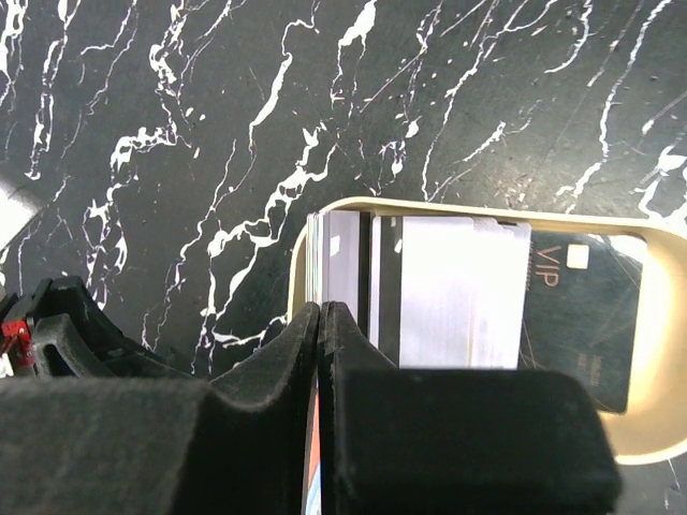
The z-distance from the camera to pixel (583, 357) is 203 mm.
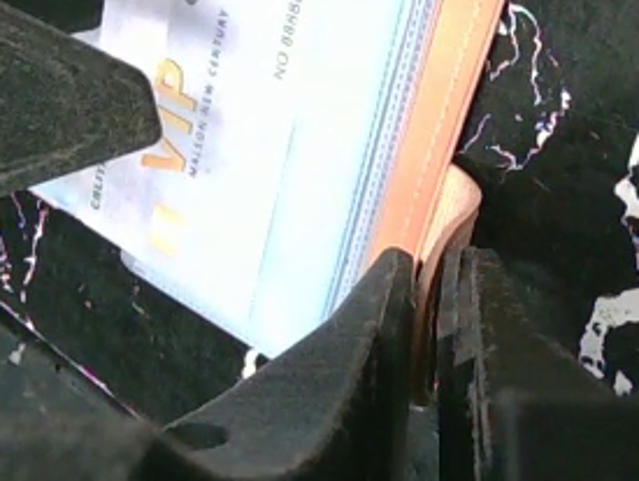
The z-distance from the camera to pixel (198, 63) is 200 mm.
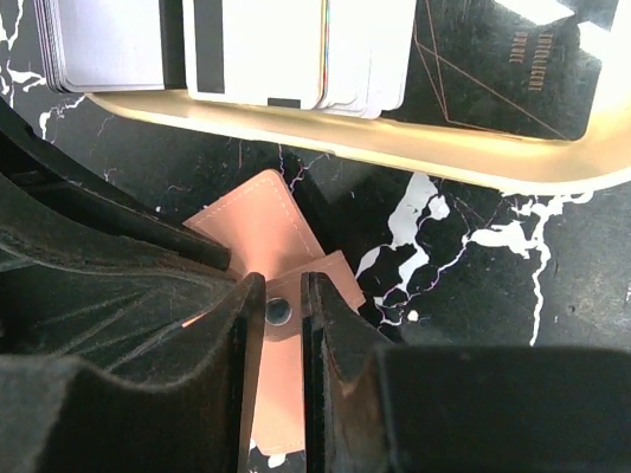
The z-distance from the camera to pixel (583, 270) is 149 mm.
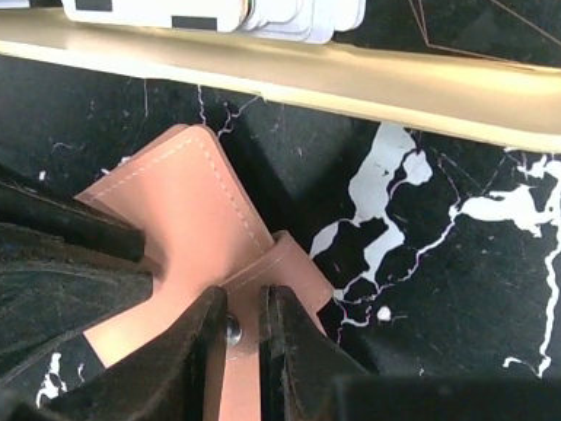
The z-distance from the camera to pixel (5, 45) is 122 mm.
